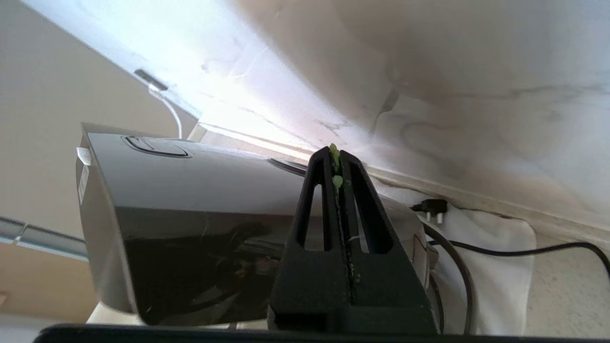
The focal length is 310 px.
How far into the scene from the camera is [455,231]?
0.41 m
